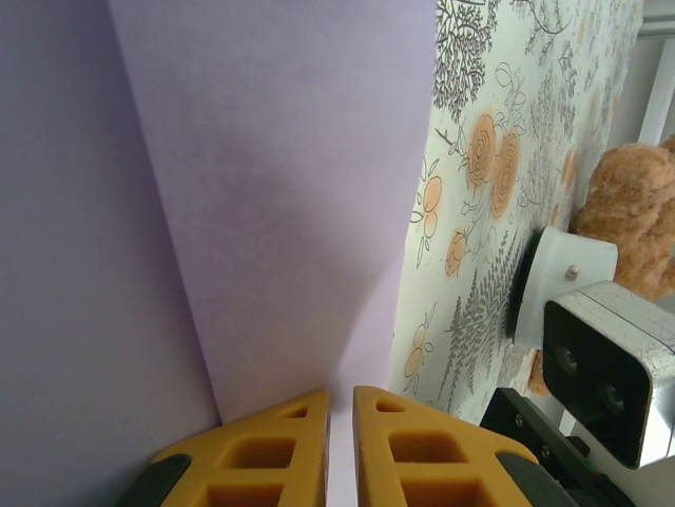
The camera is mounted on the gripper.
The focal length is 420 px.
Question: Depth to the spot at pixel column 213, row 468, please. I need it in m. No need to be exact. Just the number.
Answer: 0.06

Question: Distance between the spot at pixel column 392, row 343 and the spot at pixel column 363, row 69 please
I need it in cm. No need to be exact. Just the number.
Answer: 8

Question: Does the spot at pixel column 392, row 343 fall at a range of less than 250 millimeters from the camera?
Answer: Yes.

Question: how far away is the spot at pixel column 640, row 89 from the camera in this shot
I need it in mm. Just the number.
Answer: 603

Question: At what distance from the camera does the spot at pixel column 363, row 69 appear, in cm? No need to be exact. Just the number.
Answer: 9

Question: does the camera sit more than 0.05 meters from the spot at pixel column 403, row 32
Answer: Yes.

